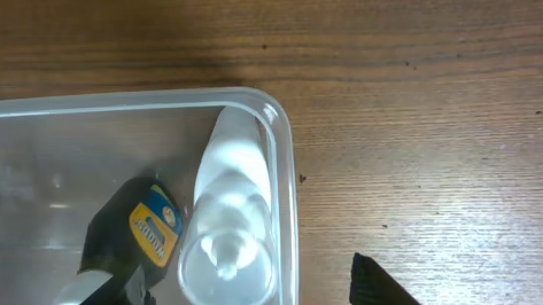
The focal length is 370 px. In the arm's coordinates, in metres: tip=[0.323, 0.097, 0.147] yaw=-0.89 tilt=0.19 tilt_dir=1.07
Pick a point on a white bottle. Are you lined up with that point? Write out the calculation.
White bottle: pixel (225, 263)
Going straight down, the gripper lands at: (240, 221)
Offset right in the picture ~ -0.004 m
Offset up in the picture ~ -0.012 m
Picture right, in the arm's axes = (cos(yaw), sin(yaw)) = (cos(-0.89), sin(-0.89)) = (0.629, -0.777)
Picture up, in the arm's axes = (-sin(yaw), cos(yaw)) = (0.777, 0.629)
Move = offset right * picture right + offset up * picture up = -0.004 * (0.629, -0.777) + (-0.012) * (0.777, 0.629) = (-0.012, -0.004) m
Goal = tip + move = (0.323, 0.097) + (-0.012, -0.004) = (0.311, 0.093) m
Distance to move = sqrt((-0.012)**2 + (-0.004)**2) = 0.013 m
Lined up (within 0.02 m)? 0.013 < 0.02, so yes
